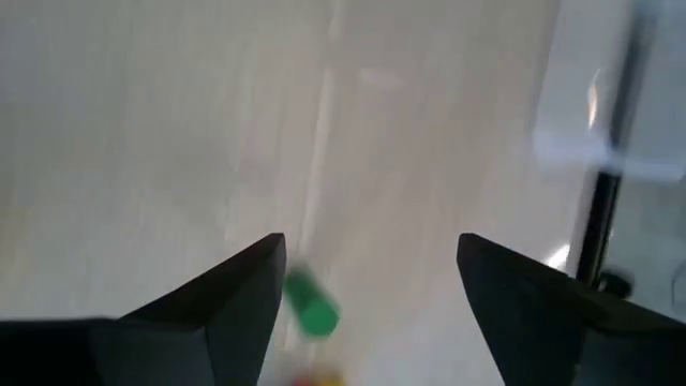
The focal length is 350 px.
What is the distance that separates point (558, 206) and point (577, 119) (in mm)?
101

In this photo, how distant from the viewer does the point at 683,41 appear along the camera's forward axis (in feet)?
1.239

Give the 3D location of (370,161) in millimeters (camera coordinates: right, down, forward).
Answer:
(28, -30, 316)

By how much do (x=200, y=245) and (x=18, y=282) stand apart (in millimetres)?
118

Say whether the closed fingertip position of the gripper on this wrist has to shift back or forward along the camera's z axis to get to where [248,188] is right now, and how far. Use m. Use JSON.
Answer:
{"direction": "forward", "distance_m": 0.173}

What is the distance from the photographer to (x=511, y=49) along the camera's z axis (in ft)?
1.170

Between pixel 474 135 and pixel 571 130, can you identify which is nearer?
pixel 474 135

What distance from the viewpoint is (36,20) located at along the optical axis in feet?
0.741

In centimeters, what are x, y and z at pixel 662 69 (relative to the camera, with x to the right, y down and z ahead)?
(36.7, -14.2, 39.2)

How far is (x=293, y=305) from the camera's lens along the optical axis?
27.5 cm

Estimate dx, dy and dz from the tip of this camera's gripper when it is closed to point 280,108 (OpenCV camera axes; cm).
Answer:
(-5.9, -8.8, 17.5)

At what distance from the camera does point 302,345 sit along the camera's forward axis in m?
0.312

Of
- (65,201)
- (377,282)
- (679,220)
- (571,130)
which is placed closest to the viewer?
(65,201)

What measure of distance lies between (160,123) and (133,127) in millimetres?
18

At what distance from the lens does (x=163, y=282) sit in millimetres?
267

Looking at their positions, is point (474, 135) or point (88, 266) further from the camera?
point (474, 135)

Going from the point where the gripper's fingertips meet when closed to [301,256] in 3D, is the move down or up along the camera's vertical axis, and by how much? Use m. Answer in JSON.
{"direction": "down", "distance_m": 0.036}

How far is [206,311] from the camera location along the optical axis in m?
0.061

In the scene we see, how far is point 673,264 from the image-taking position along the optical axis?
1.580ft

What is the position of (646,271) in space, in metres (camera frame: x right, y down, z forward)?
(0.412, 0.104, 0.462)

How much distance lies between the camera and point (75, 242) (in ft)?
0.805

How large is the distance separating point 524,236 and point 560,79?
0.177 metres

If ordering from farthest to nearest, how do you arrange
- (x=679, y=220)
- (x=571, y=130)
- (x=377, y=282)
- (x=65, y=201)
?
(x=679, y=220) > (x=571, y=130) > (x=377, y=282) > (x=65, y=201)

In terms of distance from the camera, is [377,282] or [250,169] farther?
[377,282]

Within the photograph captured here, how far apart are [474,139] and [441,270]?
0.138m

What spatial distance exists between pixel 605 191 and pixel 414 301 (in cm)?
28.7

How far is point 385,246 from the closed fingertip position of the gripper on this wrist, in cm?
22.6
